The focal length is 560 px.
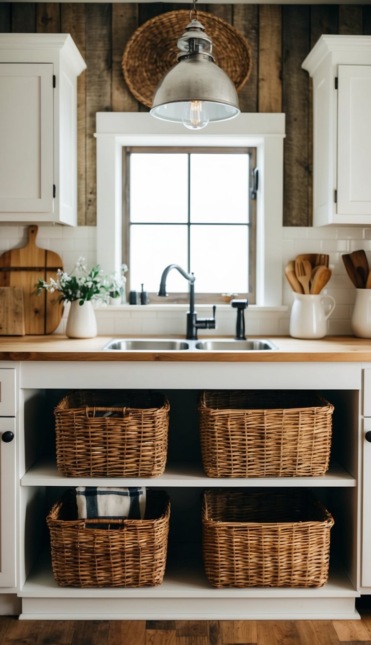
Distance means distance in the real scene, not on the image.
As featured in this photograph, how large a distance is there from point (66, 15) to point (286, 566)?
2.84 meters

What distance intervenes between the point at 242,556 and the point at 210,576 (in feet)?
0.52

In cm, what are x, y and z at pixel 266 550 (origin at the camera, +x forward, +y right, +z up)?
(221, 32, -90)

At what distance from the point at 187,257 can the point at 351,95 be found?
1149mm

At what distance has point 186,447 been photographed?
2.86m

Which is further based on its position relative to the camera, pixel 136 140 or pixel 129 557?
pixel 136 140

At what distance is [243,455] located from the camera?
7.34 feet

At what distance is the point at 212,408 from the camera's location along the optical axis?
7.72 ft

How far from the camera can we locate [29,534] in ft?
7.78

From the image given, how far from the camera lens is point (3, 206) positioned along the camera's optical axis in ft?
8.54

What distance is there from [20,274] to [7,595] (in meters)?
1.50

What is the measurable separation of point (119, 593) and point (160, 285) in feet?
4.31

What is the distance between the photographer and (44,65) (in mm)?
2563

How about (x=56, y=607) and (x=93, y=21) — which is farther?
(x=93, y=21)

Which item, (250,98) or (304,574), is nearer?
(304,574)

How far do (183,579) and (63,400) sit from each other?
90 cm

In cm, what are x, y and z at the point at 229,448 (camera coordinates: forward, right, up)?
(223, 18, -50)

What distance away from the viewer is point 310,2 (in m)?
2.89

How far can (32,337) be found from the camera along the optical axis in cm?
277

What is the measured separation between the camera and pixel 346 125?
261 cm

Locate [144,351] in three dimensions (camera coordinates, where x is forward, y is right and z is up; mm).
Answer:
(2237, -165, -115)
